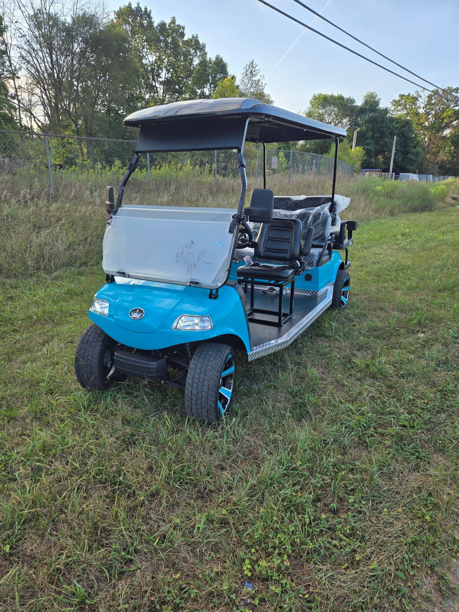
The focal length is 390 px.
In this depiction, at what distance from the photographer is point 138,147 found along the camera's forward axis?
3.15 metres

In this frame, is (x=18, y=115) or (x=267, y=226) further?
(x=18, y=115)

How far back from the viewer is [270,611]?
1.58m

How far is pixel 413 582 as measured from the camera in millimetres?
1709

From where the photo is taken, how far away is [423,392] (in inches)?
122

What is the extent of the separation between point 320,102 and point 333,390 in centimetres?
5120

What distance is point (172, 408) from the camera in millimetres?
2811

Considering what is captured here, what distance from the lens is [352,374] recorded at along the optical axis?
134 inches

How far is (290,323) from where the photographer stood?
139 inches

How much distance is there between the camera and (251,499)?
82.7 inches

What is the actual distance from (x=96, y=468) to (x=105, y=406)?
0.60 metres

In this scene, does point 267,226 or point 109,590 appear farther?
point 267,226

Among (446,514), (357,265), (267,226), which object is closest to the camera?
(446,514)

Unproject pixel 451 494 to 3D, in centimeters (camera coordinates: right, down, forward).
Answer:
(123, 104, 215)

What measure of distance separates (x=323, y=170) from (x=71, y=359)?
45.3 ft

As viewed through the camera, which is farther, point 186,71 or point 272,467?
point 186,71

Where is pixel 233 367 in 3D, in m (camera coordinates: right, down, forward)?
(0.03, 0.43, 2.75)

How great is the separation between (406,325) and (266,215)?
2.55 meters

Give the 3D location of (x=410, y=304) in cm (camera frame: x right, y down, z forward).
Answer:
(229, -2, 489)

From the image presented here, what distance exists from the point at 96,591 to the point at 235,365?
4.98ft

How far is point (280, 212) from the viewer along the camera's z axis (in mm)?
4758

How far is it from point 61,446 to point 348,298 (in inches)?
158

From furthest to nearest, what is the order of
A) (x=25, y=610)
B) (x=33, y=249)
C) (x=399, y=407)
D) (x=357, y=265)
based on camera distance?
(x=357, y=265), (x=33, y=249), (x=399, y=407), (x=25, y=610)
